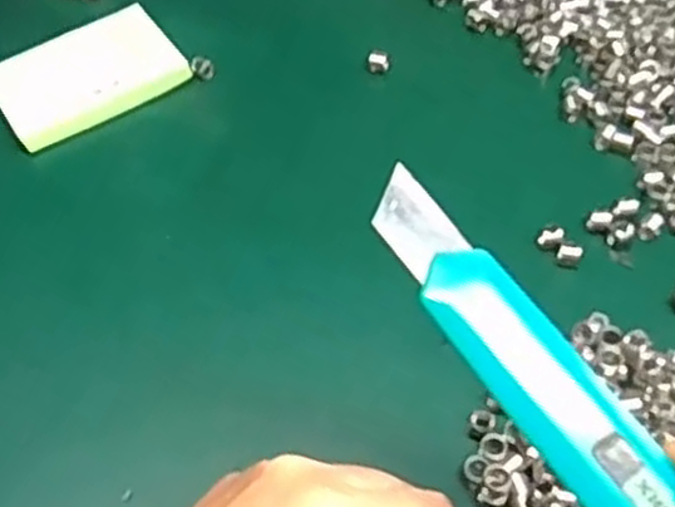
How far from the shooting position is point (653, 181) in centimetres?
42.3

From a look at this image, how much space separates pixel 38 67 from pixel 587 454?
36.9cm

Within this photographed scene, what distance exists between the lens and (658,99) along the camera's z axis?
45.6 cm

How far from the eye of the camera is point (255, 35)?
520 mm

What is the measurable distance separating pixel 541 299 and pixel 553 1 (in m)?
0.199

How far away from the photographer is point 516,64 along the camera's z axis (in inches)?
19.35

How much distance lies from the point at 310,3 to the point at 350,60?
61 millimetres

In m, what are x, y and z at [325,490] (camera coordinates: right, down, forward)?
(-0.004, 0.069, 0.269)

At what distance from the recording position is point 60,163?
0.461 m

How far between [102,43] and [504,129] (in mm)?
222

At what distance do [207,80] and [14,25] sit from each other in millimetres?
130

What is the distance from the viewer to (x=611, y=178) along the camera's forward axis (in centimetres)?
43.7

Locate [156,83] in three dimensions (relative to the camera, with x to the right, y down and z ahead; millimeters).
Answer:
(-97, -91, 479)

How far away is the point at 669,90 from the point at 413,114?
0.129 meters

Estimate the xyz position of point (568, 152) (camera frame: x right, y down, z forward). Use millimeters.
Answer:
(115, -51, 450)

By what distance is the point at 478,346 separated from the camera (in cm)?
24.0

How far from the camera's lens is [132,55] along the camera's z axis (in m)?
0.484

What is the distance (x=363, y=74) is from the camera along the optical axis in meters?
0.494
